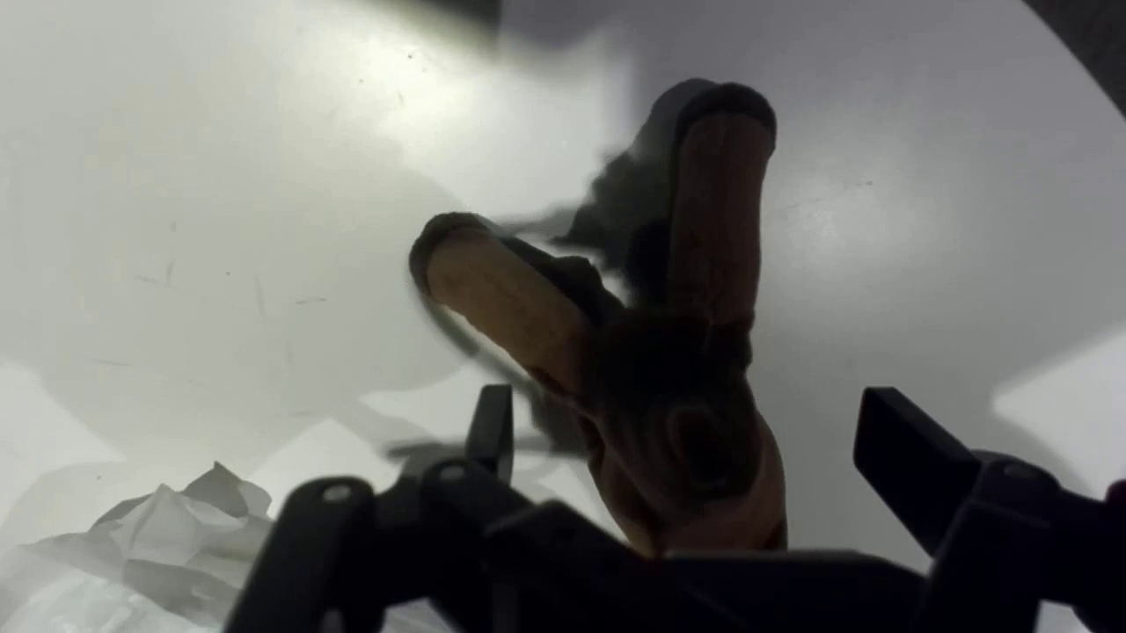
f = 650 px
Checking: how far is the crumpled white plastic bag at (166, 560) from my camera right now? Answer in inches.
8.8 in.
